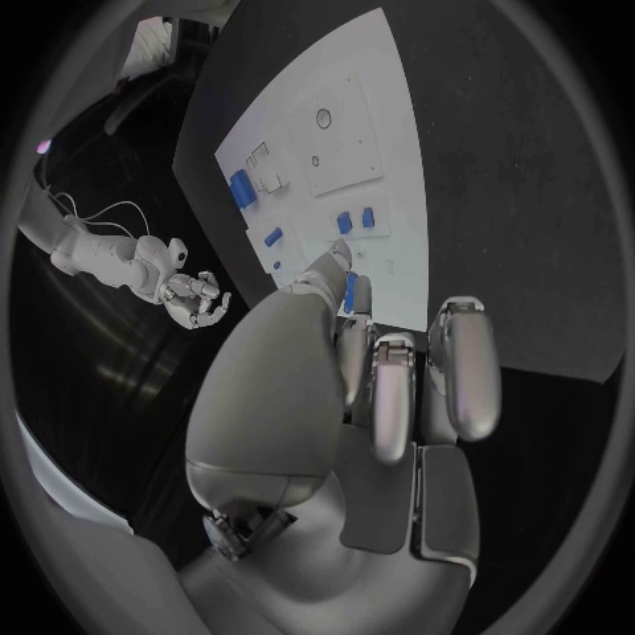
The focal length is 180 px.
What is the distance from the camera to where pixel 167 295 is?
298mm

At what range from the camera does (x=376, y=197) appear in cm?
21.0

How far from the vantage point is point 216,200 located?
423mm

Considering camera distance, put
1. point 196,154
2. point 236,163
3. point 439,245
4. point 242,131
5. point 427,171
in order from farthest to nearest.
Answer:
1. point 196,154
2. point 236,163
3. point 242,131
4. point 439,245
5. point 427,171

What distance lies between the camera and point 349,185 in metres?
0.225

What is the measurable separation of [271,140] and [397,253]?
0.797 ft

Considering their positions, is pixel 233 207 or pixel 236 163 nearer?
pixel 236 163

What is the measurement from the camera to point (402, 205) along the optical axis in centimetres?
20.3

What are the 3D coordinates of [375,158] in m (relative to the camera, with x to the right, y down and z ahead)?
(0.066, -0.156, 0.179)

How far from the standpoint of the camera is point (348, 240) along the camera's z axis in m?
0.281

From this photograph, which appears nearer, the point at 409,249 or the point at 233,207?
the point at 409,249

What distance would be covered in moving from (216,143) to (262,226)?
0.206 m

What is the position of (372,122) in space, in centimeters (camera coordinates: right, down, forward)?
(6.1, -18.4, 15.8)

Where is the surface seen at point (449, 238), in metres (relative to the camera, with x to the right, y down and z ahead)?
(0.170, -0.086, 0.195)

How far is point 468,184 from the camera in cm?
14.4

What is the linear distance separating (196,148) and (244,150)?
23.0cm

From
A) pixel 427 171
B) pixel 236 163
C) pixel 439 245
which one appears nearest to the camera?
pixel 427 171

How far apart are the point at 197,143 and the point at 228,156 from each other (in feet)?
0.518

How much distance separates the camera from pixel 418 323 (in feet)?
0.990

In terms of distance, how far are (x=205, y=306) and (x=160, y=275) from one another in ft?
0.402

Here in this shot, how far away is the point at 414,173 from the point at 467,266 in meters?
0.125

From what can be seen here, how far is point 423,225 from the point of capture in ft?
0.661

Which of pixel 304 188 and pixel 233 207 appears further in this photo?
pixel 233 207
